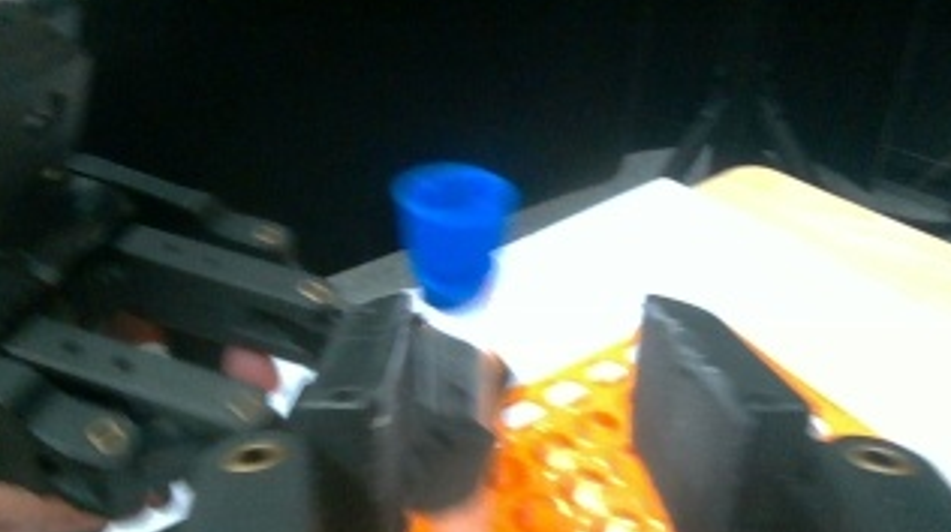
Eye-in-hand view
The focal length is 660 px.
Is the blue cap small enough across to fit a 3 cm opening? yes
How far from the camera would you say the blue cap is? 9.7 cm or so.
